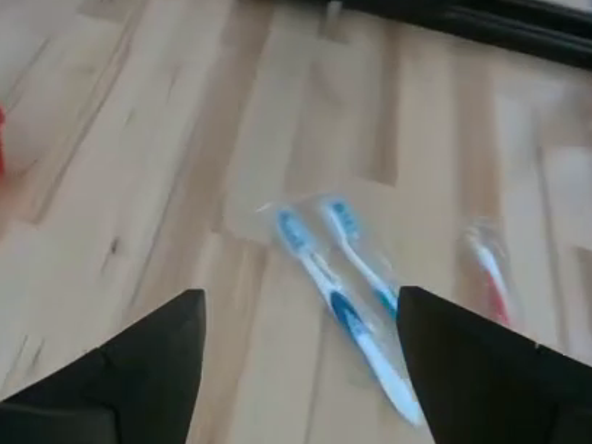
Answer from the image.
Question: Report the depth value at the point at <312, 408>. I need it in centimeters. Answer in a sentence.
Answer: From the lens, the point at <312, 408> is about 28.1 centimeters away.

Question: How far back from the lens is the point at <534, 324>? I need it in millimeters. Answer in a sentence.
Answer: The distance between the lens and the point at <534, 324> is 340 millimeters.

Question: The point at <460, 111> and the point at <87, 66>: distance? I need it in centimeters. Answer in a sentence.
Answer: From the point at <460, 111> to the point at <87, 66> it is 33.2 centimeters.

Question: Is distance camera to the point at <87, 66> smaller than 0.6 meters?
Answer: yes

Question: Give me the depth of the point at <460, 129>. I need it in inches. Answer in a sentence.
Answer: The point at <460, 129> appears at a camera distance of 16.9 inches.

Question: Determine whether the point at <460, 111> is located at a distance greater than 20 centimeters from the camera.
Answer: yes

